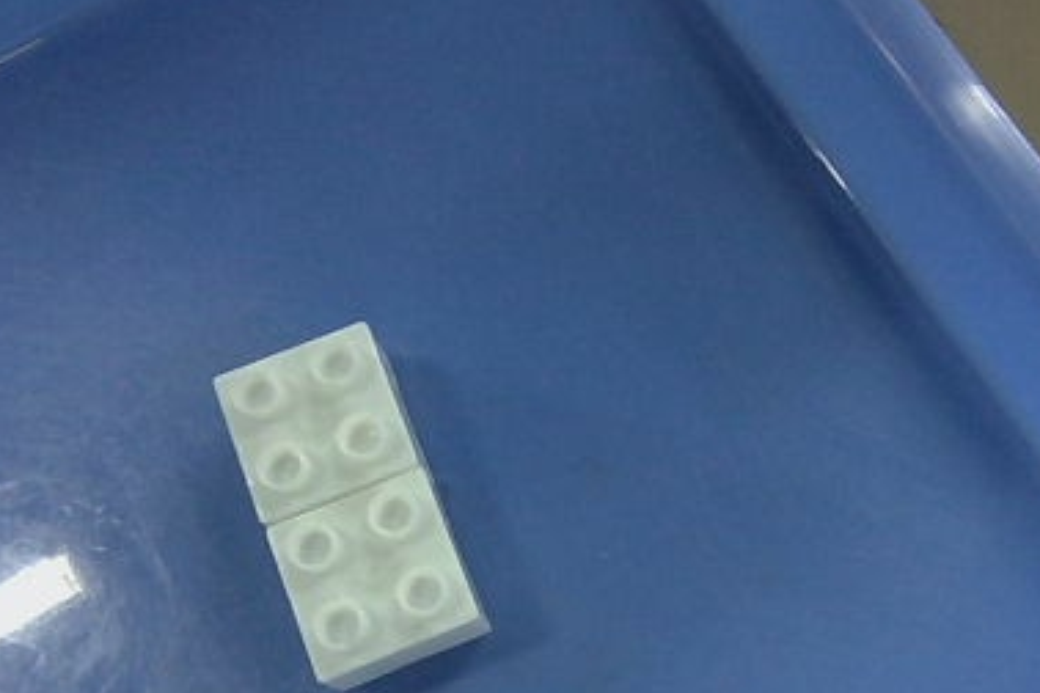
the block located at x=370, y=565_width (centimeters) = 3.2
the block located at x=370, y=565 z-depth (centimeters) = 24.0
